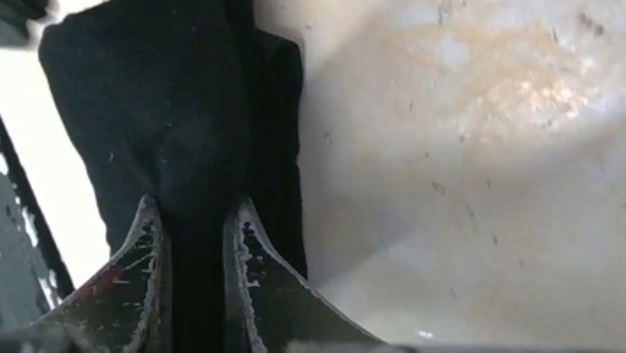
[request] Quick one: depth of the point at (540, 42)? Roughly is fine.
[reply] Roughly 118 mm
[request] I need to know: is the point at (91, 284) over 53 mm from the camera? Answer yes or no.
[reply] Yes
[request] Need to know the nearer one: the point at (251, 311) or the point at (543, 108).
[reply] The point at (251, 311)
